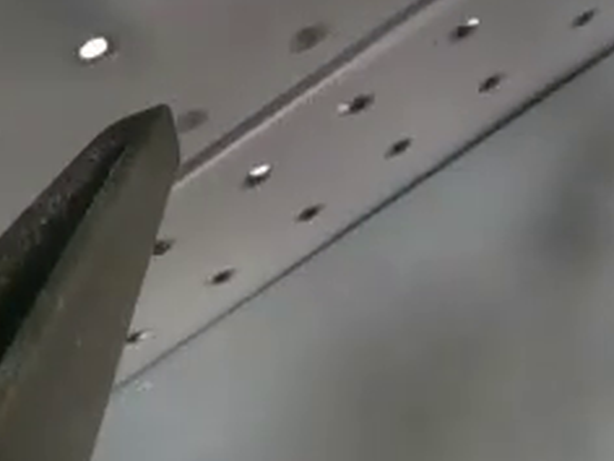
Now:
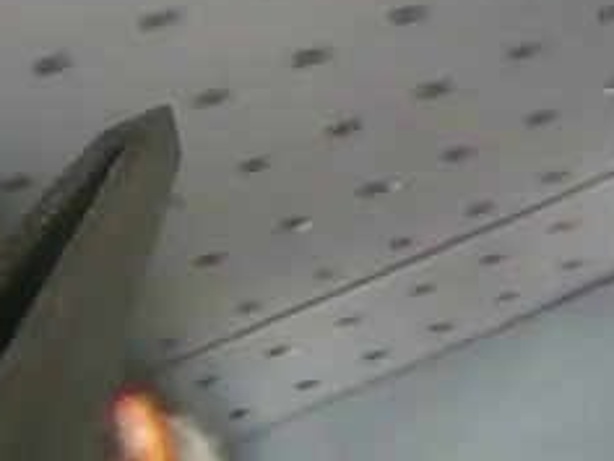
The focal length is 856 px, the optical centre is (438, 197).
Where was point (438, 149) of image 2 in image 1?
[49, 51]
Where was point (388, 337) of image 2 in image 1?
[142, 314]
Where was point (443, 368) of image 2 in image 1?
[247, 327]
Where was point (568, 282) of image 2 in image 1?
[401, 171]
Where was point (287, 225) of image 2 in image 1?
out of view
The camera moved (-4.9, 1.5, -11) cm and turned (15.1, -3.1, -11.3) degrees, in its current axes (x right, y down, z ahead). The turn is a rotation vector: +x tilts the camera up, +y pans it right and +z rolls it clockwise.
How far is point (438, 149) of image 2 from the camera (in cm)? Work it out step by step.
Match in image 1: (49, 51)
Lens distortion: small
Corrected for the turn = (49, 51) rotated by (-15.1, 3.1, 11.3) degrees = (123, 212)
Disparity in x = 123 - 438 = -315 px
Pixels from centre = 123 - 438 = -315 px
Depth = (focal length * move right - pixels from centre * move ahead) / disparity = (856 * (-4.9) - (-315) * (-11)) / (-315) = (-4194.4 - 3465) / (-315) = -7659.4 / (-315) = 24.3 cm
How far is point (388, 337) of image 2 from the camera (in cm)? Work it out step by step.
Match in image 1: (142, 314)
Lens distortion: small
Corrected for the turn = (142, 314) rotated by (-15.1, 3.1, 11.3) degrees = (135, 491)
Disparity in x = 135 - 388 = -253 px
Pixels from centre = 135 - 438 = -303 px
Depth = (focal length * move right - pixels from centre * move ahead) / disparity = (856 * (-4.9) - (-303) * (-11)) / (-253) = (-4194.4 - 3333) / (-253) = -7527.4 / (-253) = 29.8 cm
